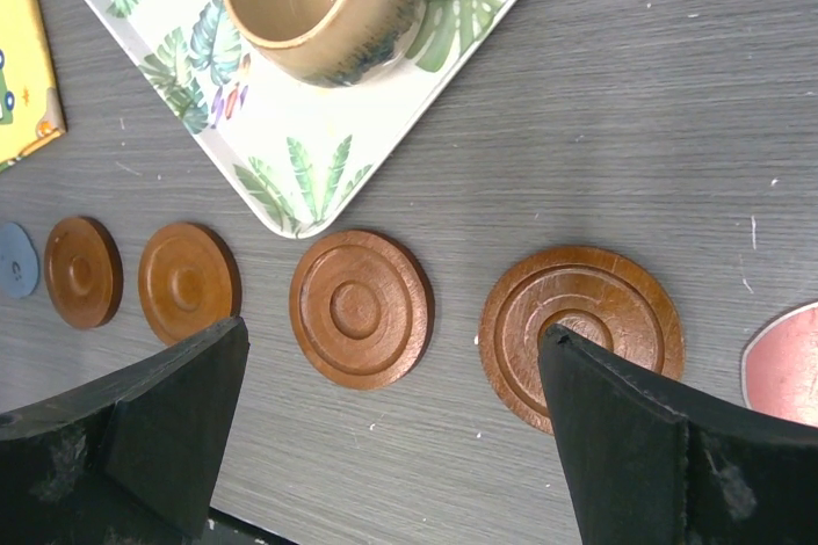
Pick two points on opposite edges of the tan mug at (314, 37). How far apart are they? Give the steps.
Actual size: about 8.9 cm
Endpoints: (245, 37), (414, 37)
Size in pixels = 414 - 245 = 169 px
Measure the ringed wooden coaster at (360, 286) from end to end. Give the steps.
Actual size: about 10.8 cm
Endpoints: (361, 231), (361, 389)
Size in pixels = 389 - 231 = 158 px
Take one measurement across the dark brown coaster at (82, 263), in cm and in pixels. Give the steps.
Actual size: about 10.8 cm
Endpoints: (83, 217), (83, 328)
Size in pixels = 328 - 217 = 111 px
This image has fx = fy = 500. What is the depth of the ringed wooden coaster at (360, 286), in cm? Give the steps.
Distance = focal length * actual size / size in pixels = 500 * 10.8 / 158 = 34.2 cm
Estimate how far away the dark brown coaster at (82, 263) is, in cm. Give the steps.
Distance = focal length * actual size / size in pixels = 500 * 10.8 / 111 = 48.6 cm
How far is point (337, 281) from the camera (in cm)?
34.6
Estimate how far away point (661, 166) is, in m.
0.26
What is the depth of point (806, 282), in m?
0.24
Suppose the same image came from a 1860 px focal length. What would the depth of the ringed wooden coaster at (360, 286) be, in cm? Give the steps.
Distance = focal length * actual size / size in pixels = 1860 * 10.8 / 158 = 127.1 cm
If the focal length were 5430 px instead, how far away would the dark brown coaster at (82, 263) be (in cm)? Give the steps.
Distance = focal length * actual size / size in pixels = 5430 * 10.8 / 111 = 528.3 cm
